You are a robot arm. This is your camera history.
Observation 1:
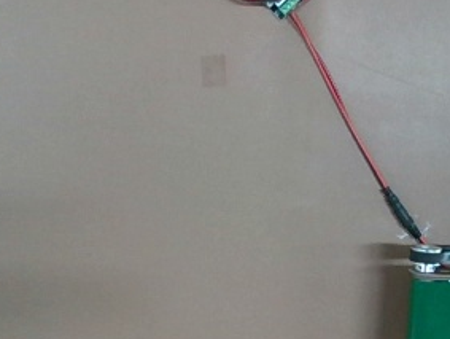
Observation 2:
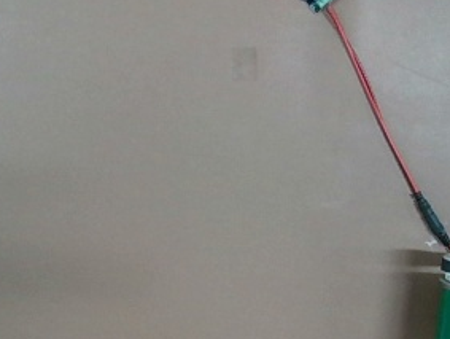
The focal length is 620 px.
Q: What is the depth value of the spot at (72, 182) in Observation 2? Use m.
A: Around 0.564 metres.
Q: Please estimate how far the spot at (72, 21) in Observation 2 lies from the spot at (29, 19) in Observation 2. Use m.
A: Around 0.038 metres.
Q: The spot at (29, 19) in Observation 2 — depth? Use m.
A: Around 0.547 metres.
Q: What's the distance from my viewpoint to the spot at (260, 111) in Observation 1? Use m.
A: Around 0.590 metres.
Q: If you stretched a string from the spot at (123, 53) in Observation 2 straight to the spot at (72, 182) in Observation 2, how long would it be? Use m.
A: Around 0.125 metres.
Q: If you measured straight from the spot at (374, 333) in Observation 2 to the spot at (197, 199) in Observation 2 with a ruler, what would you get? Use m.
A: Around 0.215 metres.
